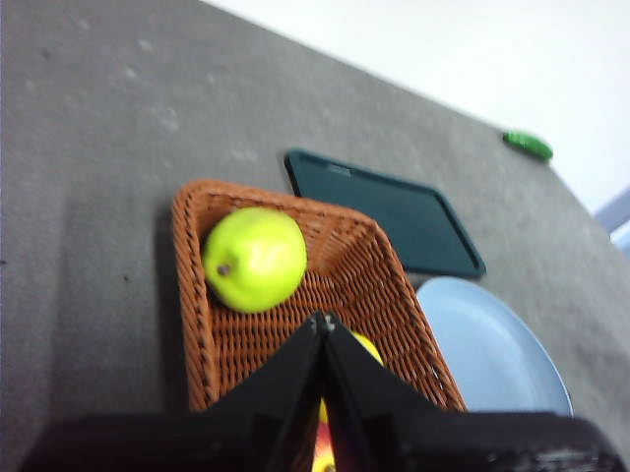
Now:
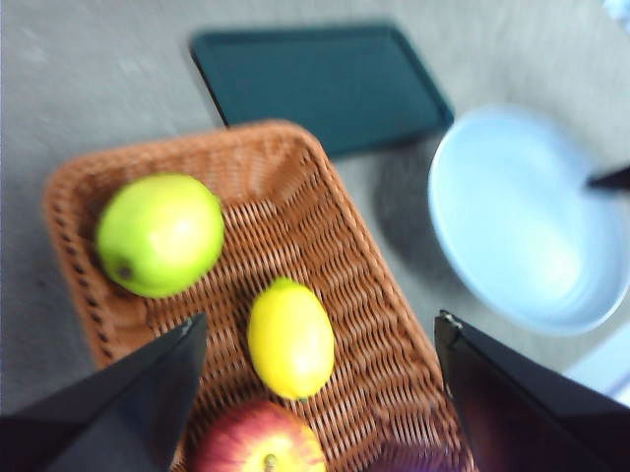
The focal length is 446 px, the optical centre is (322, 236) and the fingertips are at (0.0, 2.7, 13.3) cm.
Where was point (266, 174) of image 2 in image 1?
[335, 249]
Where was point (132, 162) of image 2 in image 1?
[243, 197]
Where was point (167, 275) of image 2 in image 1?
[258, 284]
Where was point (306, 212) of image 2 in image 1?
[364, 291]
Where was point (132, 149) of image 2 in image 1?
[246, 189]
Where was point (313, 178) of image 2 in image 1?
[377, 261]
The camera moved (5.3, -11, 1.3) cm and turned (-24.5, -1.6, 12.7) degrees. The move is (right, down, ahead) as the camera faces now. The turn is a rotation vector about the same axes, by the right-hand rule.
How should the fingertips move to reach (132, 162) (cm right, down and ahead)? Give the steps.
Match in image 1: (243, 197)
Lens distortion: small
Corrected for the turn = (243, 197) rotated by (24.5, 1.6, -12.7) degrees = (216, 7)
Shift in y = 7 - 162 = -155 px
Pixels from centre = 7 - 236 = -229 px
Depth = (focal length * move down - pixels from centre * move ahead) / shift = (446 * (-11) - (-229) * 1.3) / (-155) = (-4906 - (-297.7)) / (-155) = -4608.3 / (-155) = 29.7 cm
Right of the camera = (x - centre x) * depth / focal length = (132 - 322) * 29.7 / 446 = -12.7 cm
Down from the camera = (y - centre y) * depth / focal length = (162 - 236) * 29.7 / 446 = -4.9 cm
Offset = (right, down, depth) - fingertips = (-12.7, -4.9, 29.7) - (0.0, 2.7, 13.3) = (-12.7, -7.6, 16.4) cm
Between the fingers? no
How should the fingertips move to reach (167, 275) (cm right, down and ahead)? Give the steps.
Match in image 1: (258, 284)
Lens distortion: small
Corrected for the turn = (258, 284) rotated by (24.5, 1.6, -12.7) degrees = (259, 102)
Shift in y = 102 - 275 = -173 px
Pixels from centre = 102 - 236 = -134 px
Depth = (focal length * move down - pixels from centre * move ahead) / shift = (446 * (-11) - (-134) * 1.3) / (-173) = (-4906 - (-174.2)) / (-173) = -4731.8 / (-173) = 27.4 cm
Right of the camera = (x - centre x) * depth / focal length = (167 - 322) * 27.4 / 446 = -9.5 cm
Down from the camera = (y - centre y) * depth / focal length = (275 - 236) * 27.4 / 446 = 2.4 cm
Offset = (right, down, depth) - fingertips = (-9.5, 2.4, 27.4) - (0.0, 2.7, 13.3) = (-9.5, -0.3, 14.1) cm
Between the fingers? no
